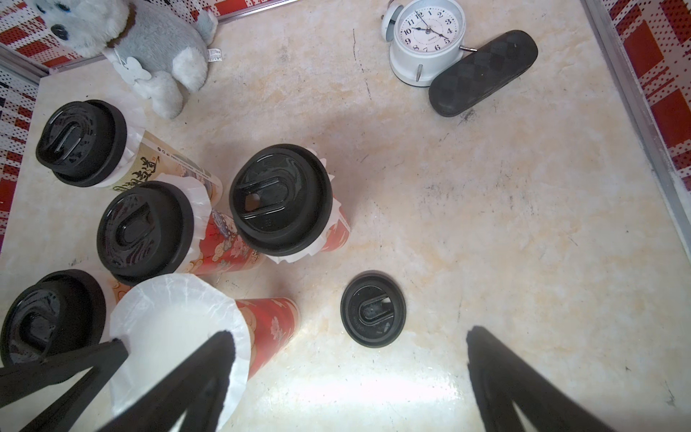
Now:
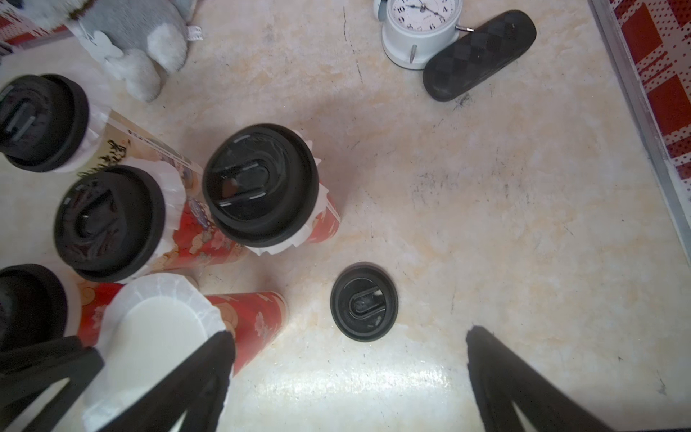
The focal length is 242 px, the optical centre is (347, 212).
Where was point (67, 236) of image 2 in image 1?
[108, 245]
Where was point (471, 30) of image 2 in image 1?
[474, 50]
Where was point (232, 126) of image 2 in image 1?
[249, 141]
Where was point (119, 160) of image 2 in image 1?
[149, 175]
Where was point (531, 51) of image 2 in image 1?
[533, 68]
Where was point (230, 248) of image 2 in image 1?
[247, 256]
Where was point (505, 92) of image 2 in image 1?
[508, 107]
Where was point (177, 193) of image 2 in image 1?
[204, 206]
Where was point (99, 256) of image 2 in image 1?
[136, 263]
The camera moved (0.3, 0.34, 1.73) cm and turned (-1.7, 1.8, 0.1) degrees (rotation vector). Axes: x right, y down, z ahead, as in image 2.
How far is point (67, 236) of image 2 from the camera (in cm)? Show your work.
Same point in image 1: (108, 245)
Lens distortion: small
Without the rotation = (108, 245) rotated by (1.7, -1.8, -0.1) degrees = (93, 239)
Disparity in x = 93 - 67 = 26 px
Pixels from centre = 93 - 347 = -254 px
Depth = (focal length * move right - pixels from centre * move ahead) / disparity = (242 * 0.3 - (-254) * 1.73) / 26 = (72.6 - (-439.42)) / 26 = 512.02 / 26 = 19.7 cm
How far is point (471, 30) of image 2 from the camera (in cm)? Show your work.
Same point in image 1: (474, 50)
Lens distortion: small, but non-square pixels can throw off triangulation
Depth by eye: about 33.7 cm
